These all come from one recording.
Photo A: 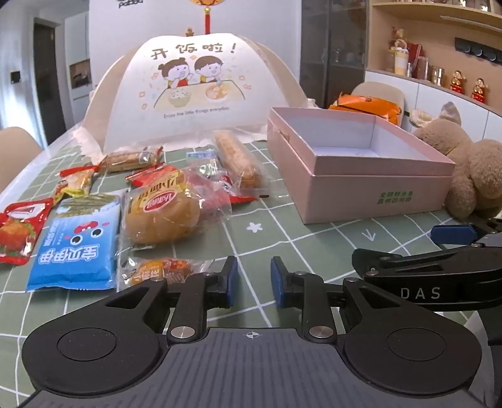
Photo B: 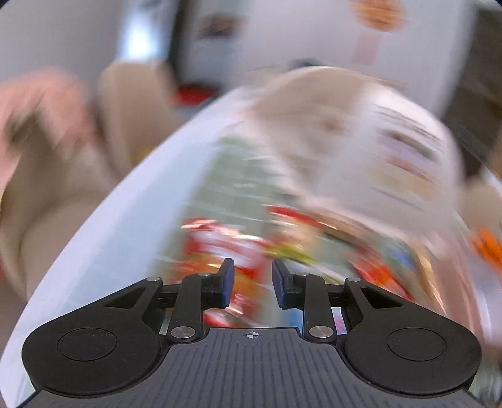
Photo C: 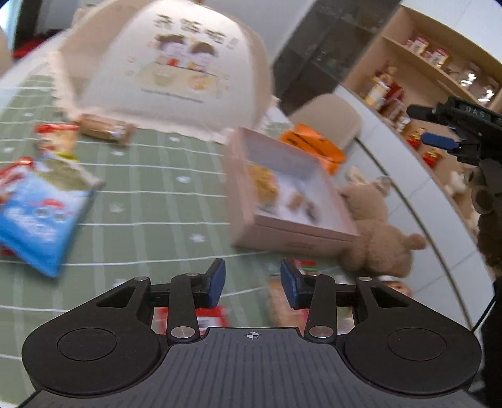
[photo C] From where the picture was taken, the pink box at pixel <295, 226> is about 11.5 inches away.
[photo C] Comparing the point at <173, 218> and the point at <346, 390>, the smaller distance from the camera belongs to the point at <346, 390>.
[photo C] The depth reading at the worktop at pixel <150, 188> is 11.6 inches.
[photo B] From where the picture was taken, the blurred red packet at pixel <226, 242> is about 10.8 inches away.
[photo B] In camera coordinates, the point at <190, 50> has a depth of 109.4 inches.
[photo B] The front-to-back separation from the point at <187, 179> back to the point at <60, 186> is 8.3 inches.
